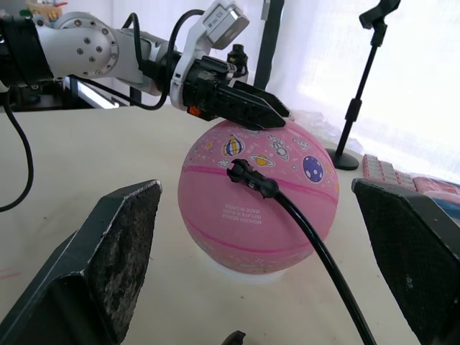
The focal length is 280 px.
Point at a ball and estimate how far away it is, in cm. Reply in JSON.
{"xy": [241, 229], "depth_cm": 24.8}
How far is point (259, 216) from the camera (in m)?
0.244
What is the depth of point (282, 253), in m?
0.258
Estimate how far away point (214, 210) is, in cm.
25.4
